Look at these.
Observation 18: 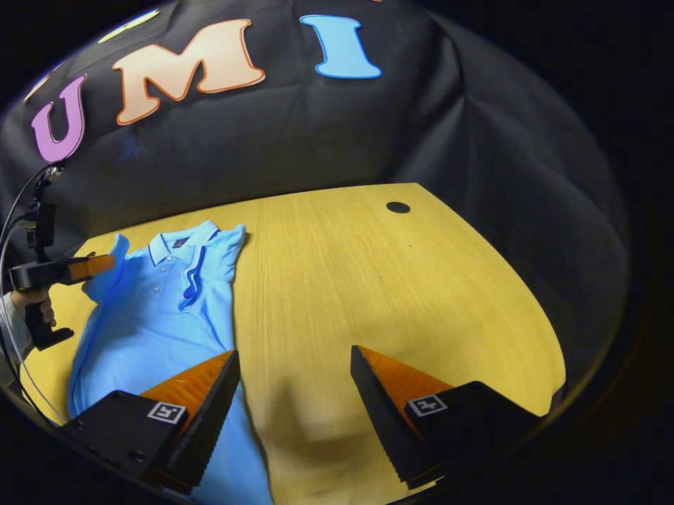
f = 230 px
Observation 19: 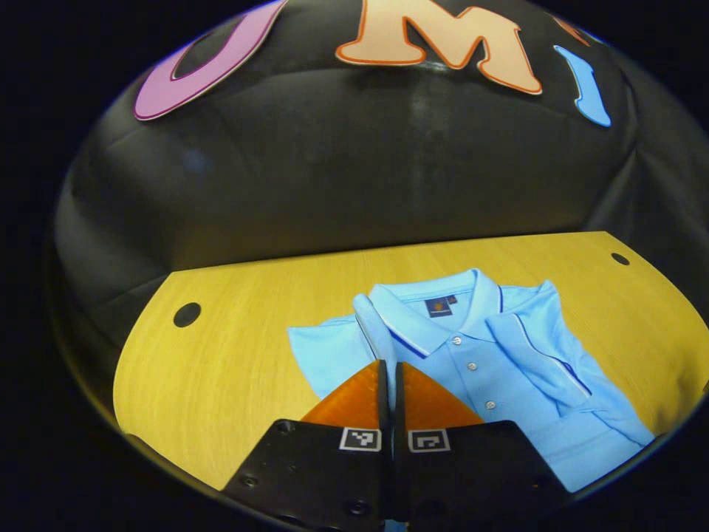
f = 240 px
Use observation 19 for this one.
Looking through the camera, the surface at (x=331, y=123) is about 9.3 inches away.
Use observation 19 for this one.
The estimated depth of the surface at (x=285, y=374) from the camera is 7.6 inches.
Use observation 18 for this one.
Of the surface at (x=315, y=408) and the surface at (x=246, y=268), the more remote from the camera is the surface at (x=246, y=268).
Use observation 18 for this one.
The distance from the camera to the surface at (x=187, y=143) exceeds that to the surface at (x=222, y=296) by 3.9 inches.
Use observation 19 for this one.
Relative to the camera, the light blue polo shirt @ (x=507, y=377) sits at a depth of 5.9 inches.
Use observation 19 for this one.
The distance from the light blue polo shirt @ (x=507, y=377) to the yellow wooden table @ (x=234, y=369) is 10.3 inches.
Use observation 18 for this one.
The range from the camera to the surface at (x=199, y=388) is 3.0 inches.
